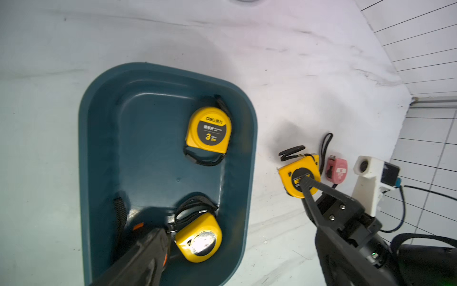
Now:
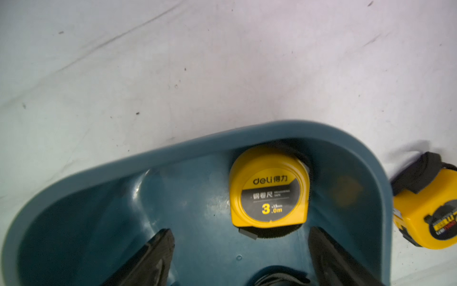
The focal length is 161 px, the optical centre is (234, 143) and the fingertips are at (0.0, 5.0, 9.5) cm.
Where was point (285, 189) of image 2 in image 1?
[219, 128]
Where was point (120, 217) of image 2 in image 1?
[110, 119]
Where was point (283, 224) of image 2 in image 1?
[214, 150]
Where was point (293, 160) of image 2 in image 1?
[226, 116]
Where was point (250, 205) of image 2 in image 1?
[201, 131]
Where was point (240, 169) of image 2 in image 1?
[198, 112]
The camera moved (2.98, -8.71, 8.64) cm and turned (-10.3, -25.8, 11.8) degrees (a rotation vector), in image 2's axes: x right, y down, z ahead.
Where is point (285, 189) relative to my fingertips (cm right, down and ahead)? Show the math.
Match in image 1: (219, 128)
Lens distortion: small
Without the rotation = (219, 128) rotated by (10.3, 25.8, -11.8) degrees = (288, 92)
Disparity in y = 92 - 189 = -97 px
Pixels from centre = 92 - 143 = -51 px
Depth = (focal length · move down - pixels from centre · move ahead) / disparity = (161 · (-8.71) - (-51) · 8.64) / (-97) = (-1402.31 - (-440.64)) / (-97) = -961.67 / (-97) = 9.9 cm
Right of the camera ≈ 3.1 cm
Down from the camera ≈ 2.6 cm
Offset = (right, down, depth) - fingertips = (3.1, 2.6, 9.9) - (0.0, 5.0, 9.5) = (3.1, -2.4, 0.4) cm
Between the fingers? no
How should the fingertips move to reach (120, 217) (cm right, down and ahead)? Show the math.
Match in image 1: (110, 119)
Lens distortion: small
Without the rotation = (110, 119) rotated by (10.3, 25.8, -11.8) degrees = (194, 111)
Disparity in y = 111 - 217 = -106 px
Pixels from centre = 111 - 143 = -32 px
Depth = (focal length · move down - pixels from centre · move ahead) / disparity = (161 · (-8.71) - (-32) · 8.64) / (-106) = (-1402.31 - (-276.48)) / (-106) = -1125.83 / (-106) = 10.6 cm
Right of the camera ≈ -7.6 cm
Down from the camera ≈ 4.6 cm
Offset = (right, down, depth) - fingertips = (-7.6, 4.6, 10.6) - (0.0, 5.0, 9.5) = (-7.6, -0.4, 1.1) cm
Between the fingers? no
